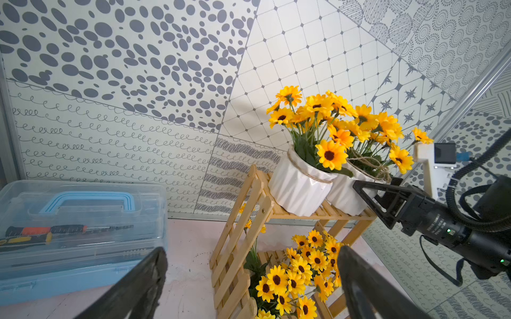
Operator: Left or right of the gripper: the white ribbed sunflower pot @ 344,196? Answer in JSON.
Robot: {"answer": "right"}
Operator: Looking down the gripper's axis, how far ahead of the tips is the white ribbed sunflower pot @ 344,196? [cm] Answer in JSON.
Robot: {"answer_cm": 20.1}
